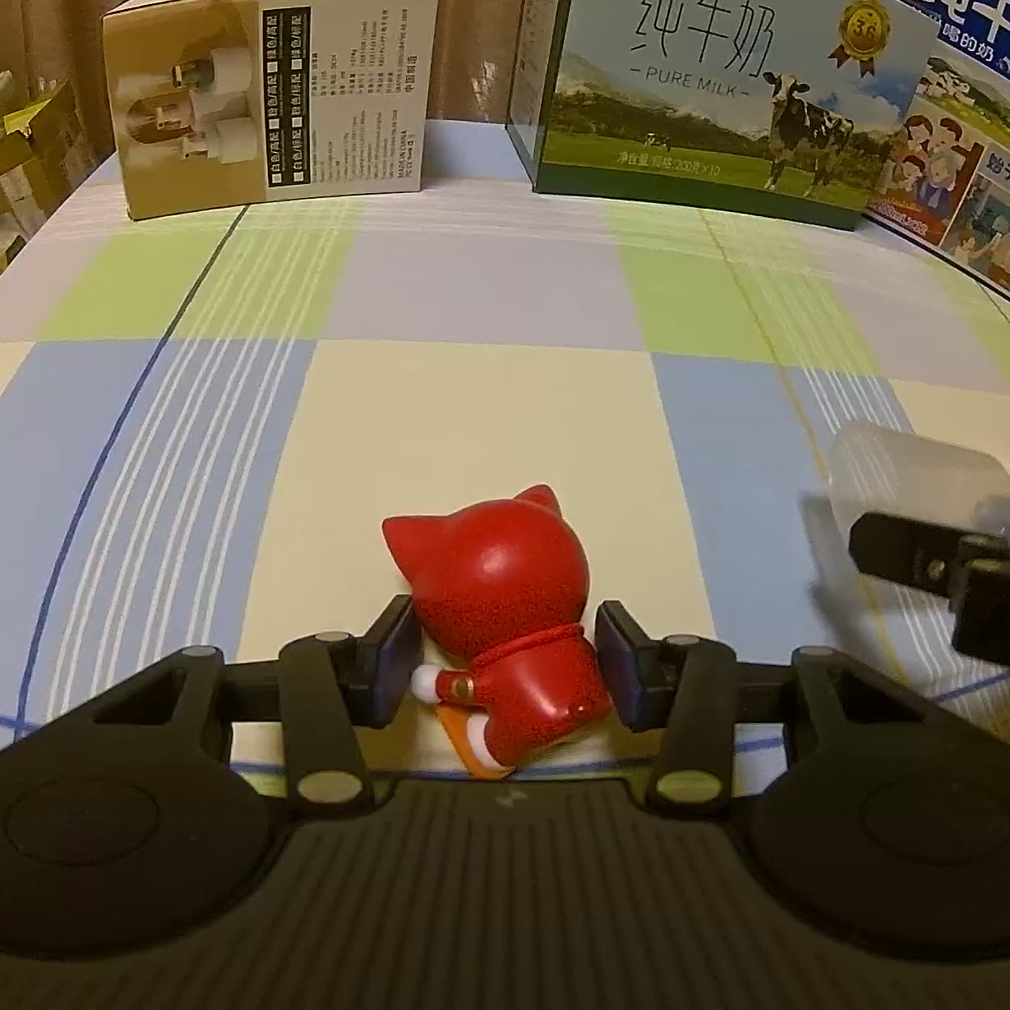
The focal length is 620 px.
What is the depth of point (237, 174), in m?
0.295
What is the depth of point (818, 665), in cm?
8.8
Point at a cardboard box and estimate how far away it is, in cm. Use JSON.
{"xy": [268, 84], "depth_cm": 25.9}
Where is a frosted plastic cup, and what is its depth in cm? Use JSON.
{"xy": [947, 495], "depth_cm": 15.7}
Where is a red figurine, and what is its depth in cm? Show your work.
Location: (495, 574)
Opposite edges: (476, 503), (524, 759)
Span in pixels = √((524 − 476)² + (759 − 503)²) = 260 px
Physical span ≈ 6.2 cm
Depth = focal length × physical span ÷ span in pixels = 620 × 6.2 ÷ 260 = 14.8 cm
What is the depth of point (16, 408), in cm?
19.9
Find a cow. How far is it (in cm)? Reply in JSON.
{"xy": [802, 125], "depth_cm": 33.6}
